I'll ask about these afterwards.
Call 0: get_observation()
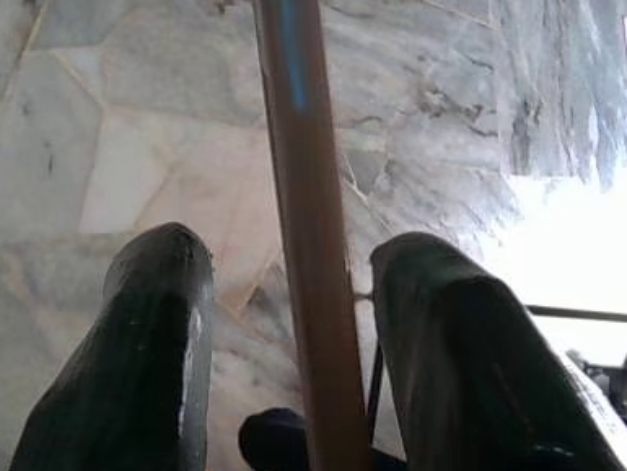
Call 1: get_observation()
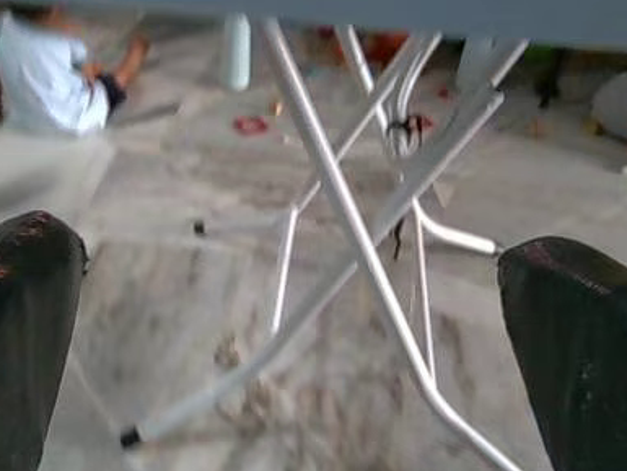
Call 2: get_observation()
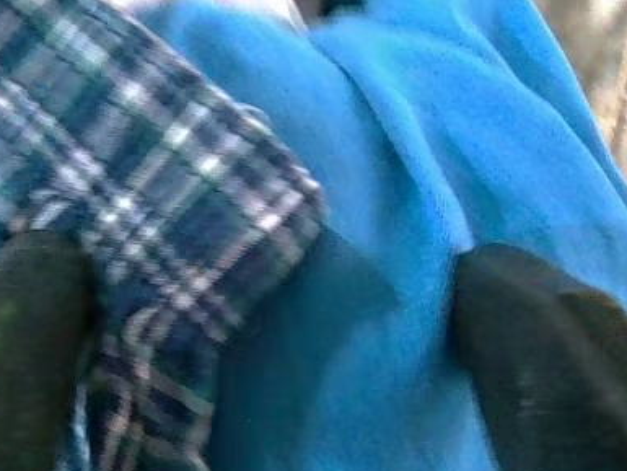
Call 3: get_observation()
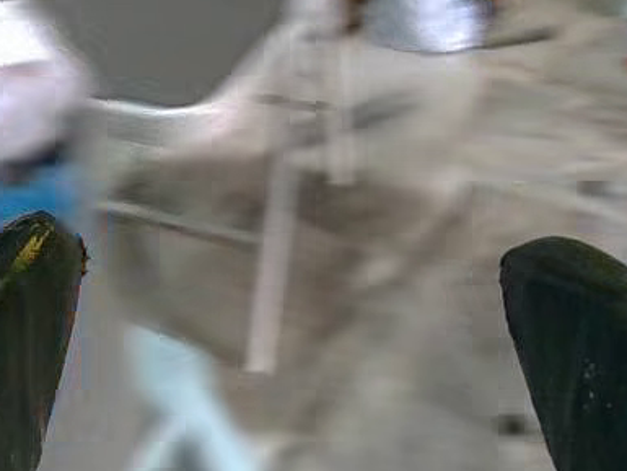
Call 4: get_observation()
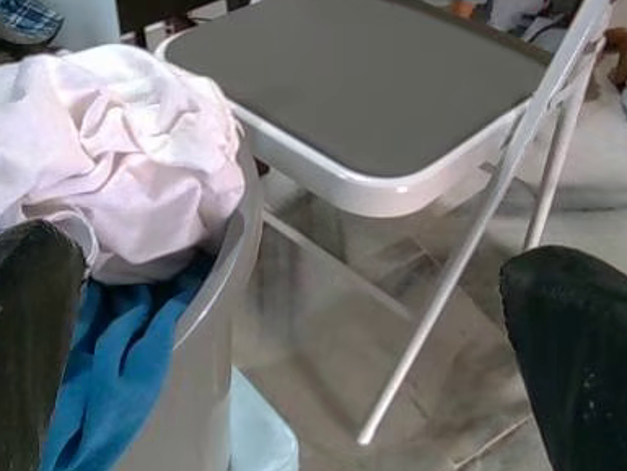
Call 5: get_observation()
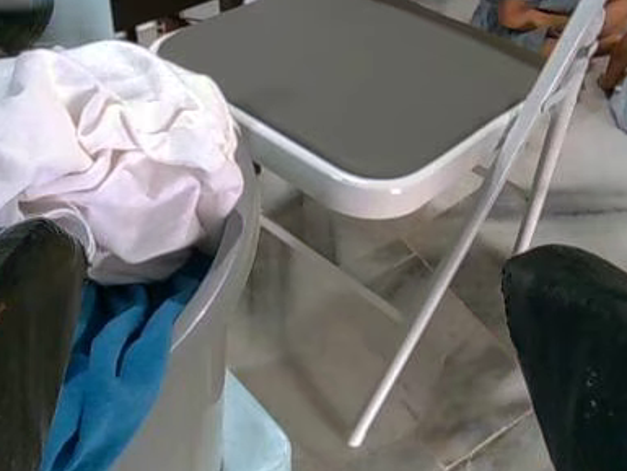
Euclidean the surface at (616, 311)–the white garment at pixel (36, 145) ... 22.3cm
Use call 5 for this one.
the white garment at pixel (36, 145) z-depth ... 24.6cm
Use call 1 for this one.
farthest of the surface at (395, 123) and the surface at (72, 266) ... the surface at (395, 123)
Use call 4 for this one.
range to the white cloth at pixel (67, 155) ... 26.0cm
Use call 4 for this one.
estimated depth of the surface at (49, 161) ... 25.3cm
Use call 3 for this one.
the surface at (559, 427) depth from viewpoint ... 8.9cm
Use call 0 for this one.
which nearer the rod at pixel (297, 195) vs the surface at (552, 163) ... the rod at pixel (297, 195)
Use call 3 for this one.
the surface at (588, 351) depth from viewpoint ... 8.0cm
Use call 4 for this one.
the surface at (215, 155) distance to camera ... 30.3cm
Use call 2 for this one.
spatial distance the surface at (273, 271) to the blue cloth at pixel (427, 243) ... 2.5cm
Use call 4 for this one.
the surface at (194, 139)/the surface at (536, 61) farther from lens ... the surface at (536, 61)
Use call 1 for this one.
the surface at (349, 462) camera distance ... 95.2cm
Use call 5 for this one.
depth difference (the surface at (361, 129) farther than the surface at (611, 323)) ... 58.8cm
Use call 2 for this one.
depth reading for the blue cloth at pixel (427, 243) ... 10.2cm
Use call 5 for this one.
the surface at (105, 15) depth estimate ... 53.3cm
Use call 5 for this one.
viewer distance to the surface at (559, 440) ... 9.0cm
